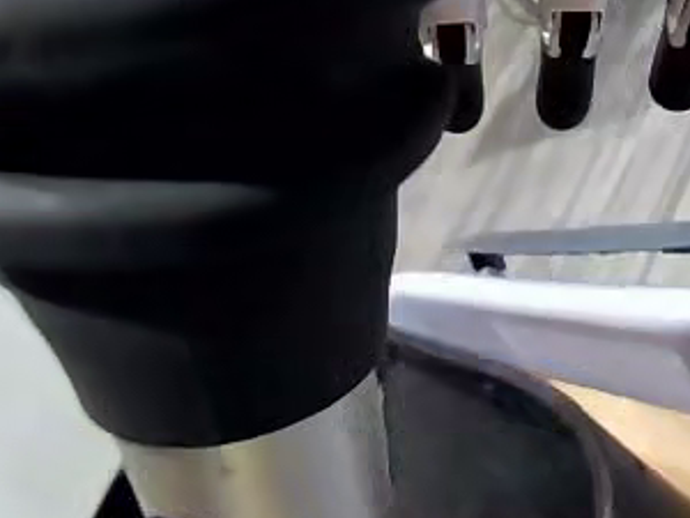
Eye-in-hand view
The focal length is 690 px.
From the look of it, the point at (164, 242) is 53 mm from the camera.
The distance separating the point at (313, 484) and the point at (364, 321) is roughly 17 mm.
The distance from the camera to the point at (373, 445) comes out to 71 mm.
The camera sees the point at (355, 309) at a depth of 62 mm.
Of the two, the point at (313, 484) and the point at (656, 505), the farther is the point at (656, 505).
